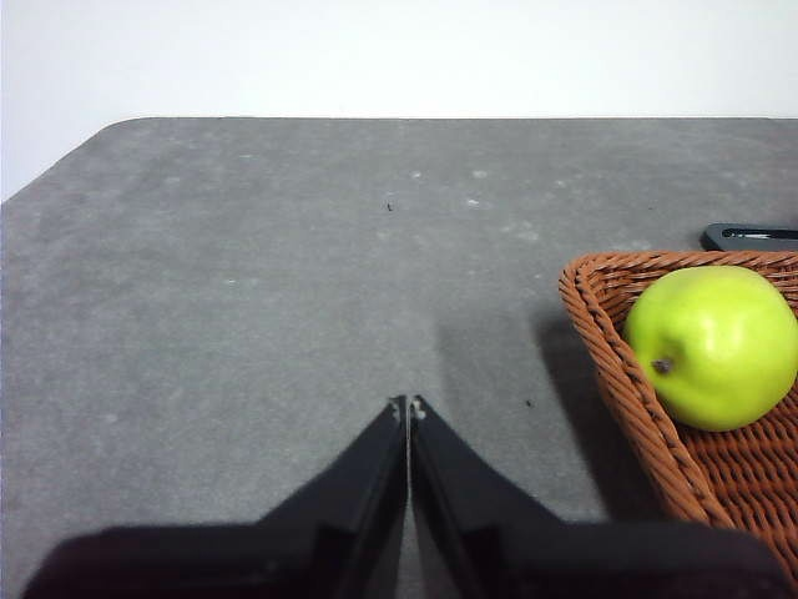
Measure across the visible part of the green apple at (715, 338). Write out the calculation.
Real span ≈ 7.1 cm
Edge pixels: (673, 271), (763, 415)
Span in the image = √((763 − 673)² + (415 − 271)²) = 170 px
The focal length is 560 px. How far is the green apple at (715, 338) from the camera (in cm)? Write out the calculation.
Distance from the camera = focal length × real span / span in the image = 560 × 7.1 / 170 = 23.4 cm
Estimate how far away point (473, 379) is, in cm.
31.5
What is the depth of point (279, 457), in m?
0.268
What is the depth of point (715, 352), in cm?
23.0
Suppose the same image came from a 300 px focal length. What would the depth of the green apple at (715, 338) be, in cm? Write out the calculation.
Distance from the camera = focal length × real span / span in the image = 300 × 7.1 / 170 = 12.5 cm
